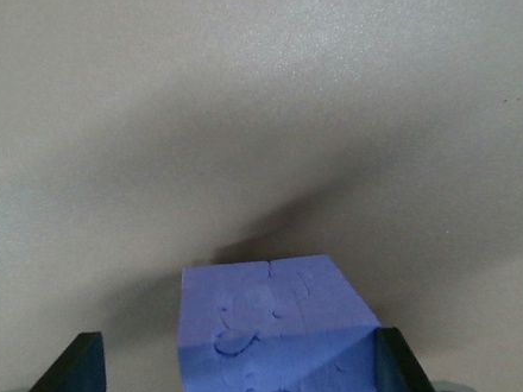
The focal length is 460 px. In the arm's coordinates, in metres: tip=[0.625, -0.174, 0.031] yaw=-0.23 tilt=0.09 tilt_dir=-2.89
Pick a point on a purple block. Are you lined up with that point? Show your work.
Purple block: pixel (281, 358)
Spot straight below the gripper: (239, 335)
Gap right in the picture ~ 0.016 m
Gap up in the picture ~ 0.007 m, ignoring height (the point only appears below the landing spot because of the viewpoint)
Picture right, in the arm's axes = (cos(yaw), sin(yaw)) = (cos(-0.23), sin(-0.23)) = (0.974, -0.228)
Picture up, in the arm's axes = (-sin(yaw), cos(yaw)) = (0.228, 0.974)
Move = gap right * picture right + gap up * picture up = 0.016 * (0.974, -0.228) + 0.007 * (0.228, 0.974) = (0.017, 0.003) m
New position = tip + move = (0.625, -0.174) + (0.017, 0.003) = (0.642, -0.171) m
Length of the move = sqrt(0.017**2 + 0.003**2) = 0.017 m
Lined up (within 0.02 m)? 0.017 < 0.02, so yes
